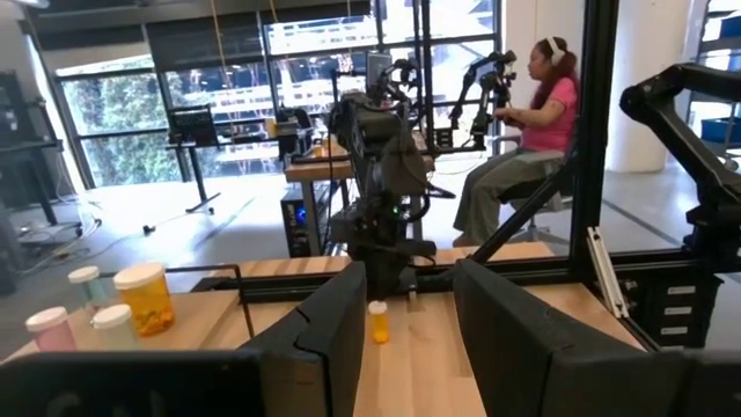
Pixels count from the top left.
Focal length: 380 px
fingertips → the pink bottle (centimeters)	36.0
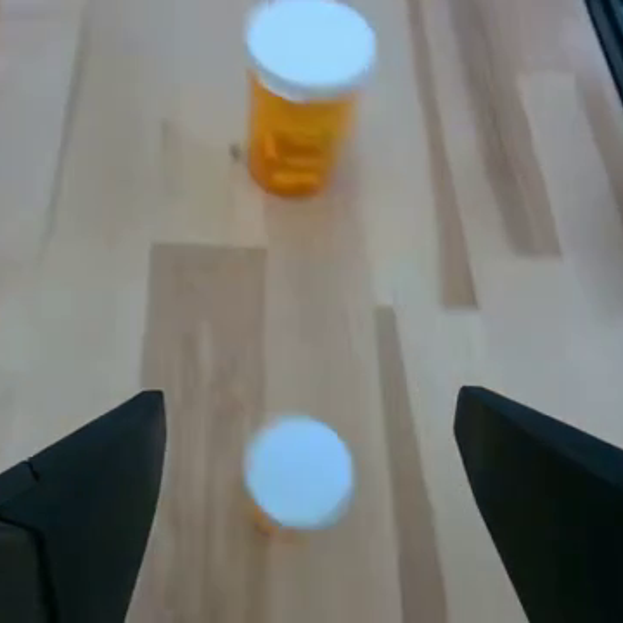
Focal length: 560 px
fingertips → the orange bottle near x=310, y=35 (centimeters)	14.4
